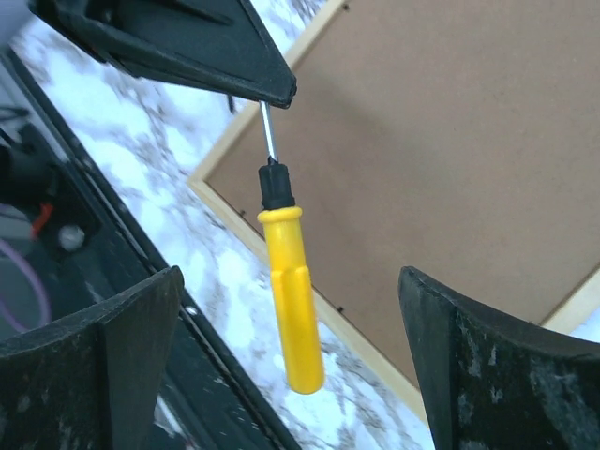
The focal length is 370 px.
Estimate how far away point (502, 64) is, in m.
0.30
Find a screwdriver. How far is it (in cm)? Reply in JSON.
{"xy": [279, 216], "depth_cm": 14.6}
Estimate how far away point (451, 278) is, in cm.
29.4
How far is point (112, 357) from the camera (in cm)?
9.4
